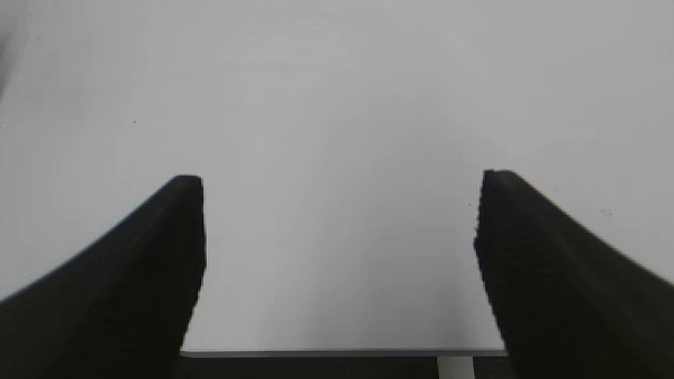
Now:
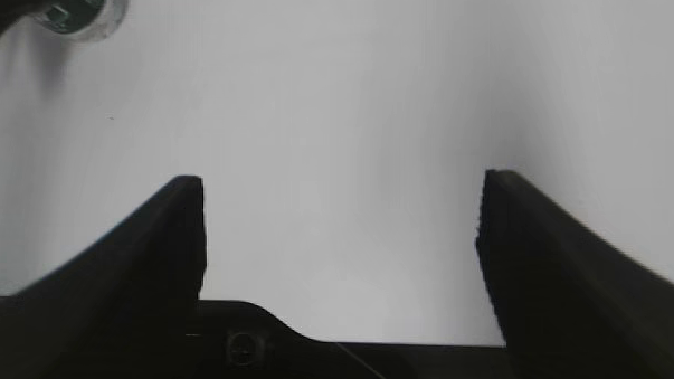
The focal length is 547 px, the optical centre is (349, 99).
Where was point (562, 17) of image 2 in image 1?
[456, 54]
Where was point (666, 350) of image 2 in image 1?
on the gripper
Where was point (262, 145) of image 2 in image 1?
[159, 154]
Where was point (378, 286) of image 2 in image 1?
[270, 294]
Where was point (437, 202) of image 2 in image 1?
[339, 207]
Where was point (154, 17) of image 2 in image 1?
[69, 41]
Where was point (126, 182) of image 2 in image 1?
[0, 188]
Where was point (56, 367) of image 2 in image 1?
on the gripper
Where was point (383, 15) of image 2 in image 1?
[295, 47]
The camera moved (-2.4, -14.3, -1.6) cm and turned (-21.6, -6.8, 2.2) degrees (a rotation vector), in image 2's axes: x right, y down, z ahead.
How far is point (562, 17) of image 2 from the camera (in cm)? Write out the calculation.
Match in image 1: (456, 54)
Lens distortion: small
Corrected for the turn = (456, 54) rotated by (21.6, 6.8, -2.2) degrees = (536, -184)
Disparity in y = -184 - 17 = -201 px
Pixels from centre = -184 - 99 = -283 px
Depth = (focal length · move down - pixels from centre · move ahead) / disparity = (547 · (-14.3) - (-283) · (-1.6)) / (-201) = (-7822.1 - 452.8) / (-201) = -8274.9 / (-201) = 41.2 cm
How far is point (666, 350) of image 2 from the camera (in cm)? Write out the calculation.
Match in image 1: it moves with the camera, so can't triangulate
Depth by eye ≈ 6.0 cm
